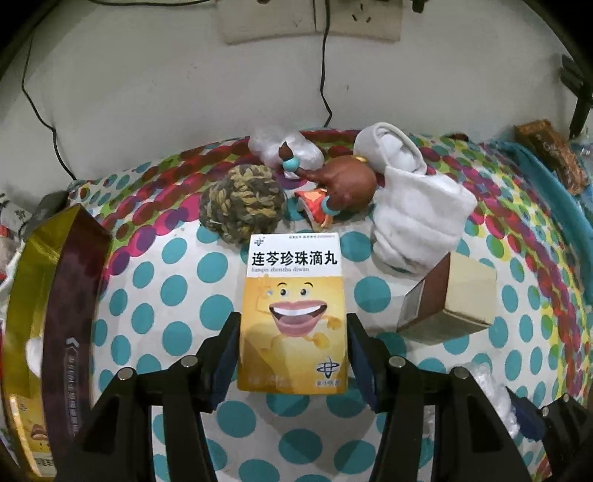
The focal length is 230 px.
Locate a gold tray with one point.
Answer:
[33,282]

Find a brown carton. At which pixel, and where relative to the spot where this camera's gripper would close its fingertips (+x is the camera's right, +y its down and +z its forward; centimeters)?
(449, 300), offset (5.9, -1.8, -6.1)

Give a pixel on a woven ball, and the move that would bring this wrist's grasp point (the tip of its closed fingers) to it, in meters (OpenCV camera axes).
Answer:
(243,202), offset (-0.028, -0.065, -0.005)

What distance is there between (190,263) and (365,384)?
14.0 centimetres

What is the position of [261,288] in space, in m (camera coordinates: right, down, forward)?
(-0.016, 0.016, 0.114)

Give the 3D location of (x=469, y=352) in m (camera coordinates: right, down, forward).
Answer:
(0.119, 0.064, 0.107)

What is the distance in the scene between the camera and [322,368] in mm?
95

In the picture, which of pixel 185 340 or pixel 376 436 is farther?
pixel 185 340

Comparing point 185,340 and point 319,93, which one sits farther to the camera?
point 319,93

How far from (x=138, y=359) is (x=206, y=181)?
0.167m

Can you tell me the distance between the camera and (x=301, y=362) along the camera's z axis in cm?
9.7

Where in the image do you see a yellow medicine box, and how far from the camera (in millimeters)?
[293,315], 106 millimeters

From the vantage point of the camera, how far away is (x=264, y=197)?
0.127 metres

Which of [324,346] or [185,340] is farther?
[185,340]

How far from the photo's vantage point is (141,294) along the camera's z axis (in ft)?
0.484

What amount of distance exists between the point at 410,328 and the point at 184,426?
0.108 metres

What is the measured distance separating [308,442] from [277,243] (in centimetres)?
11.7

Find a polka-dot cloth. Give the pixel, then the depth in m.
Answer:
(156, 297), 0.146 m

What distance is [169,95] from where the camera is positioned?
0.565 feet

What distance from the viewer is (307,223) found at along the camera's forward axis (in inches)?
6.52

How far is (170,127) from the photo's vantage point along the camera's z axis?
0.207 meters

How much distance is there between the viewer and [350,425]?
9.9 centimetres
